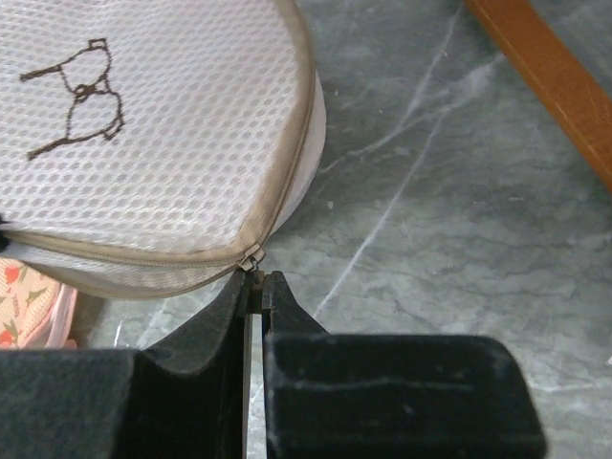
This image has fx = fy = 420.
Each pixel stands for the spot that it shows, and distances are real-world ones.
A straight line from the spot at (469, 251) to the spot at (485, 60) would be 10.7 cm long.
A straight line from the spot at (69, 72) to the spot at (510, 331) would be 23.3 cm long.
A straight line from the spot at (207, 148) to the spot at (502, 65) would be 17.9 cm long.
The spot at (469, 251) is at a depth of 22.7 cm.
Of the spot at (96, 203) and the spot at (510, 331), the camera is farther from the spot at (510, 331).
